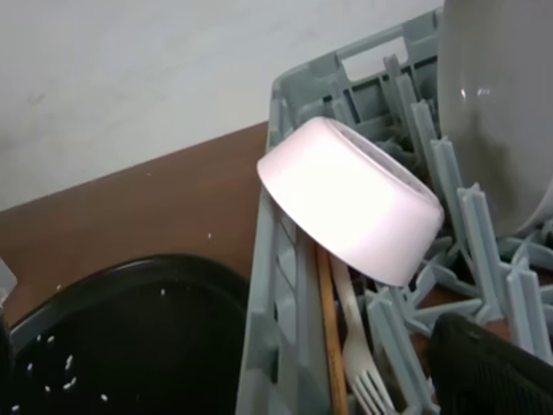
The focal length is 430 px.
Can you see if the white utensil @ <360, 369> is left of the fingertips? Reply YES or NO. NO
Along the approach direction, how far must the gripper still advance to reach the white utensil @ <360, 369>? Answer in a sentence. The gripper's remaining advance to be level with the white utensil @ <360, 369> is 4 in.
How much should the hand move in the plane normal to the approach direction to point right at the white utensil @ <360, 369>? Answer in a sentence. The sideways and vertical offset from the gripper's axis to the white utensil @ <360, 369> is 3 in right and 5 in down.
